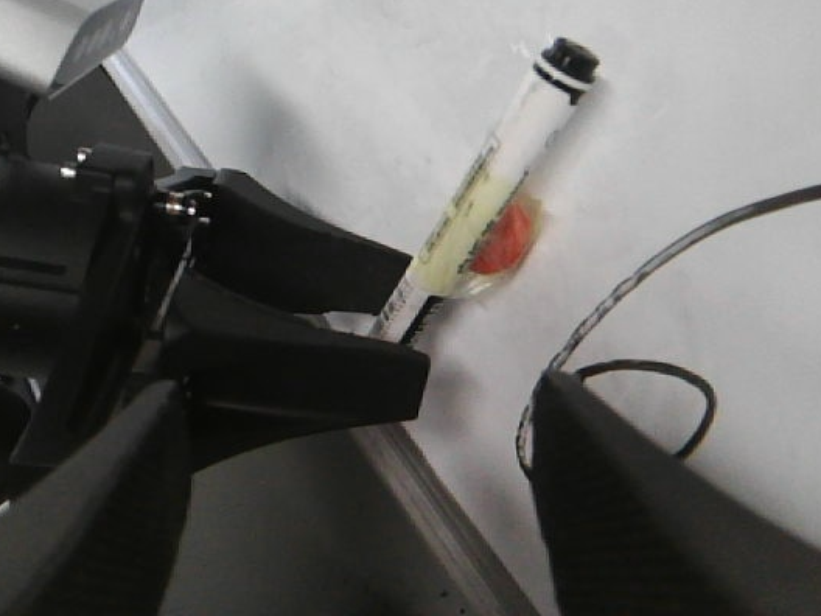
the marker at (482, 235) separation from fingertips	11.3 centimeters
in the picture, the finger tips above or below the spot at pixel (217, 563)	above
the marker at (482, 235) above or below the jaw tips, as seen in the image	above
